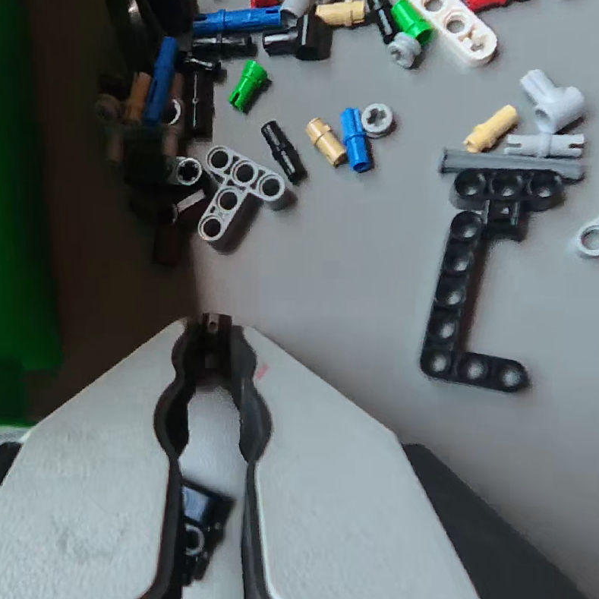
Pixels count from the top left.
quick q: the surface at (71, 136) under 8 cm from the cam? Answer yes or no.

No

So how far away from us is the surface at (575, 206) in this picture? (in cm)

About 15.9 cm

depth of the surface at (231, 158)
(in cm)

About 16.2 cm

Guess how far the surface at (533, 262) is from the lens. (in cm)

About 15.8 cm

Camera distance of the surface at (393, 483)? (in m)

About 0.088 m

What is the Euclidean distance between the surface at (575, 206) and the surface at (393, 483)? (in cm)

About 9.9 cm

